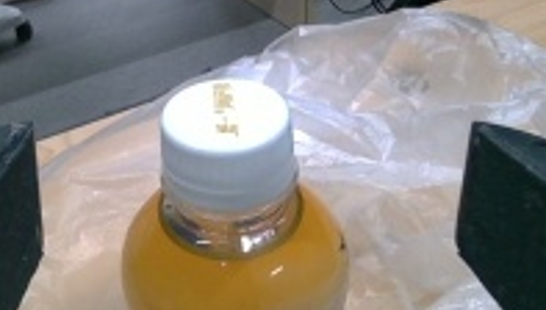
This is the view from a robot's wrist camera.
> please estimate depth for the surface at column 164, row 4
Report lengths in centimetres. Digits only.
195.3
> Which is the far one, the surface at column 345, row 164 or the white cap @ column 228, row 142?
surface at column 345, row 164
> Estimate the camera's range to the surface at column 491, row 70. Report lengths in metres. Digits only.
0.243
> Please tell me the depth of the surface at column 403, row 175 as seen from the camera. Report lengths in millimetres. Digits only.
227
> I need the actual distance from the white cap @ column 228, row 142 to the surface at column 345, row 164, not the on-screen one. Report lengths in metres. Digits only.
0.118
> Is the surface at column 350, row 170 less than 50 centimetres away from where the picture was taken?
yes
